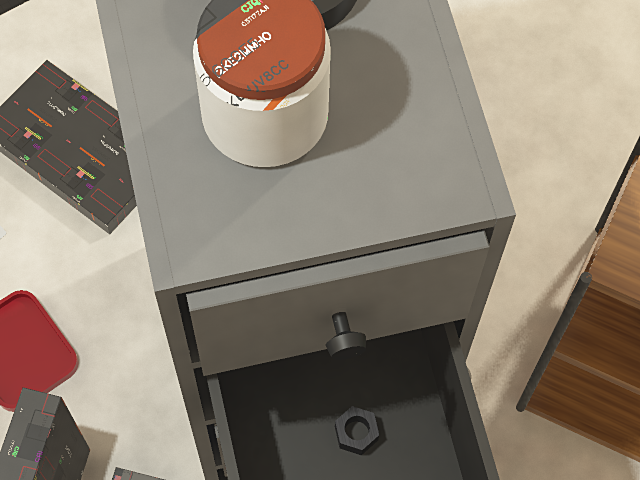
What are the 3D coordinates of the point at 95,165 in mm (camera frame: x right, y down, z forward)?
(-249, -83, 1531)

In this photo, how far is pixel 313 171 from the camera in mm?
884

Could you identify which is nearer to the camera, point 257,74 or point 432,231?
point 257,74

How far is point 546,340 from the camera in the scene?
4.869 feet

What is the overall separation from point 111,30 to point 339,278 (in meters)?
0.23

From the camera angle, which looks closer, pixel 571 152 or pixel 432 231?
pixel 432 231

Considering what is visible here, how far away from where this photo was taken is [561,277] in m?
1.51

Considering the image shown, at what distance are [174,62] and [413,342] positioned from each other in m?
0.36

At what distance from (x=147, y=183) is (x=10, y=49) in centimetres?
80.6

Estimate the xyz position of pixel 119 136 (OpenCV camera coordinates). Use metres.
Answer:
(-0.225, -0.116, 1.546)

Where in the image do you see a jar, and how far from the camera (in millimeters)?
[263, 78], 796 millimeters

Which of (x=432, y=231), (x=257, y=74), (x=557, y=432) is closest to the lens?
(x=257, y=74)

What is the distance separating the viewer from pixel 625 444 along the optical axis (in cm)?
142.4

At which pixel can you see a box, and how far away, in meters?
[69, 144], 1.541 meters

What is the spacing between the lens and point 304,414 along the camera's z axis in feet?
3.69

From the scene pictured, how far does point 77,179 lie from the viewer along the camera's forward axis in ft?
5.00

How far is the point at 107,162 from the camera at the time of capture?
153.2 centimetres

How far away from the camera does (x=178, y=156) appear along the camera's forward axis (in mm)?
888

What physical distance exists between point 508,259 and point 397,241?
67.1 centimetres
